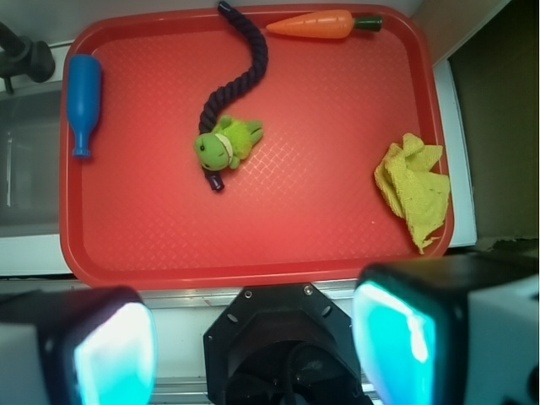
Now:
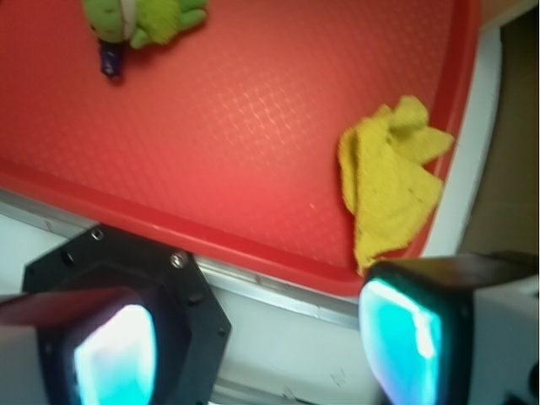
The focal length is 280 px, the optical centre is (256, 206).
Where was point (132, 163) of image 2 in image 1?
[250, 239]
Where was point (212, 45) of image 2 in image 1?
[271, 146]
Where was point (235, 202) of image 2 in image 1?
[324, 239]
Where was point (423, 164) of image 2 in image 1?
[430, 169]
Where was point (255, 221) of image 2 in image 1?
[341, 246]
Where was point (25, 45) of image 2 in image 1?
[144, 188]
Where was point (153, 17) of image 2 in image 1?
[242, 147]
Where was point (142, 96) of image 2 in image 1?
[241, 195]
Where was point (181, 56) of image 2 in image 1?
[256, 161]
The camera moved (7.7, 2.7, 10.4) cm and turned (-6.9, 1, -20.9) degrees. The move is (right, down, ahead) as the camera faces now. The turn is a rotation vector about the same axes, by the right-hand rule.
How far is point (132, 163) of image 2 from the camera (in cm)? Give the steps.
In image 1: (250, 239)
Lens distortion: small
Without the rotation = (250, 239) rotated by (6.9, -1, 20.9) degrees = (240, 201)
Disparity in x = 240 − 132 = 108 px
Pixels from centre = 240 − 256 = -16 px
Depth = (focal length × move right − pixels from centre × move ahead) ÷ disparity = (280 × 7.7 − (-16) × 10.4) ÷ 108 = (2156 − (-166.4)) ÷ 108 = 2322.4 ÷ 108 = 21.5 cm
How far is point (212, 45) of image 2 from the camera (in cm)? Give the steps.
In image 1: (271, 146)
Lens distortion: small
Without the rotation = (271, 146) rotated by (6.9, -1, 20.9) degrees = (294, 119)
Disparity in x = 294 − 212 = 82 px
Pixels from centre = 294 − 256 = 38 px
Depth = (focal length × move right − pixels from centre × move ahead) ÷ disparity = (280 × 7.7 − 38 × 10.4) ÷ 82 = (2156 − 395.2) ÷ 82 = 1760.8 ÷ 82 = 21.5 cm
